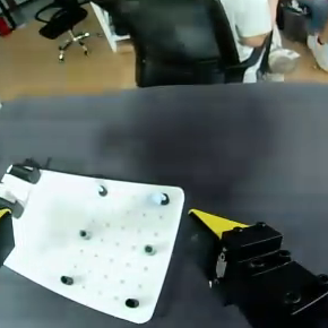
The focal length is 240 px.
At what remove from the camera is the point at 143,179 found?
1.005 ft

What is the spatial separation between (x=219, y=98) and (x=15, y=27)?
474.8 centimetres

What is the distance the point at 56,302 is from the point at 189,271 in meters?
0.155

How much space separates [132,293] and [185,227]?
0.090 meters

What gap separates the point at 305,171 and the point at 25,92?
2.317 metres

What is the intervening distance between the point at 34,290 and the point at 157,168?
0.226m

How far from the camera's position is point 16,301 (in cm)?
22.9

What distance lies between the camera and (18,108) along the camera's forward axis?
471 mm

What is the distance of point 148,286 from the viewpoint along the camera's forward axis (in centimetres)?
22.5

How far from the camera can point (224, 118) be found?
0.334 m

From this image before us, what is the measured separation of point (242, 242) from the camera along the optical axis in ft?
0.259

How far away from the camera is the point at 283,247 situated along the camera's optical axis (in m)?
0.225

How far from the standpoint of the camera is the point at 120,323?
20.9cm

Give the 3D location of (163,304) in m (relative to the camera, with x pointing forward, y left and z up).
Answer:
(0.217, -0.008, -0.145)

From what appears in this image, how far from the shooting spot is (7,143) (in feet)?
1.331

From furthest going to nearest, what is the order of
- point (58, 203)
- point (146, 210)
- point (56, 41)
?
point (56, 41) > point (58, 203) > point (146, 210)

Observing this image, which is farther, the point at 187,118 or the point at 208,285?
the point at 187,118

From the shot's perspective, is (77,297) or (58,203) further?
(58,203)

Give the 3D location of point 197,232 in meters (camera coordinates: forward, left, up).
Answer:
(0.107, -0.016, -0.031)

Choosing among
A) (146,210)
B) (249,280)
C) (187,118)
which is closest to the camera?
(249,280)

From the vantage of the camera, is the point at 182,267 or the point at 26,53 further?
the point at 26,53

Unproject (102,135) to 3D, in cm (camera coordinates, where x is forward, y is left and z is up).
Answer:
(36.5, 9.6, 4.5)

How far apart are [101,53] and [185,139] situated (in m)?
2.013
